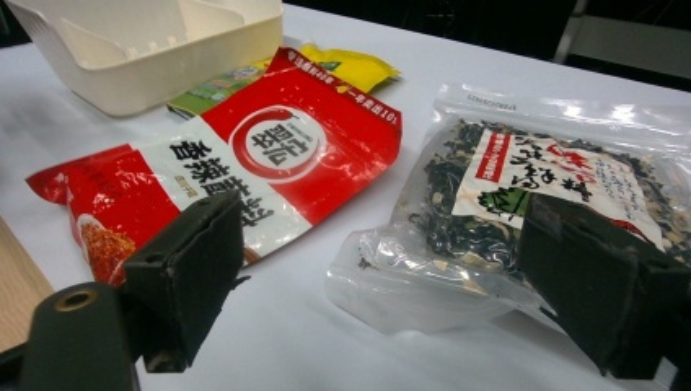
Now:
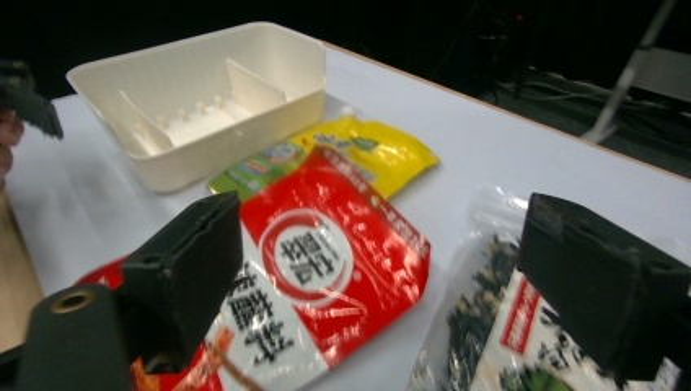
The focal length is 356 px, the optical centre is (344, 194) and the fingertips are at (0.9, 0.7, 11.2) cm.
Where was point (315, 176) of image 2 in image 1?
[280, 78]
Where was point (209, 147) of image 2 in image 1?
[167, 65]
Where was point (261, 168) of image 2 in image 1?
[225, 84]
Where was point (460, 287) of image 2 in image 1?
[433, 150]
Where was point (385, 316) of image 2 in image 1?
[362, 180]
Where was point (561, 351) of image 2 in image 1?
[532, 178]
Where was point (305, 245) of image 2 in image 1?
[277, 134]
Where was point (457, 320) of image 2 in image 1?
[433, 167]
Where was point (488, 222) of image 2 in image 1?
[453, 112]
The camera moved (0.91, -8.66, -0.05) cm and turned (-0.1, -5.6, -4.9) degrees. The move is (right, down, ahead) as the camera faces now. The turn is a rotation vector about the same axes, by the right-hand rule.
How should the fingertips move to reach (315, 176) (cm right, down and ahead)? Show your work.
Same point in image 1: (280, 78)
Lens distortion: small
Corrected for the turn = (280, 78) rotated by (0.1, 5.6, 4.9) degrees = (325, 75)
Parallax in y = 75 − 176 = -101 px
Pixels from centre = 75 − 194 = -119 px
Depth = (focal length × move down − pixels from centre × move ahead) ÷ parallax = (356 × (-8.66) − (-119) × (-0.05)) ÷ (-101) = (-3082.96 − 5.95) ÷ (-101) = -3088.91 ÷ (-101) = 30.6 cm
Right of the camera = (x − centre x) × depth ÷ focal length = (315 − 344) × 30.6 ÷ 356 = -2.5 cm
Down from the camera = (y − centre y) × depth ÷ focal length = (176 − 194) × 30.6 ÷ 356 = -1.5 cm
From the fingertips = (right, down, depth) − fingertips = (-2.5, -1.5, 30.6) − (0.9, 0.7, 11.2) = (-3.4, -2.2, 19.4) cm
Is that point where the fingertips would close? no
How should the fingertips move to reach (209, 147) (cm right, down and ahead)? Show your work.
Same point in image 1: (167, 65)
Lens distortion: small
Corrected for the turn = (167, 65) rotated by (0.1, 5.6, 4.9) degrees = (219, 57)
Parallax in y = 57 − 147 = -90 px
Pixels from centre = 57 − 194 = -137 px
Depth = (focal length × move down − pixels from centre × move ahead) ÷ parallax = (356 × (-8.66) − (-137) × (-0.05)) ÷ (-90) = (-3082.96 − 6.85) ÷ (-90) = -3089.81 ÷ (-90) = 34.3 cm
Right of the camera = (x − centre x) × depth ÷ focal length = (209 − 344) × 34.3 ÷ 356 = -13.0 cm
Down from the camera = (y − centre y) × depth ÷ focal length = (147 − 194) × 34.3 ÷ 356 = -4.5 cm
From the fingertips = (right, down, depth) − fingertips = (-13.0, -4.5, 34.3) − (0.9, 0.7, 11.2) = (-13.9, -5.2, 23.1) cm
Is that point where the fingertips would close? no
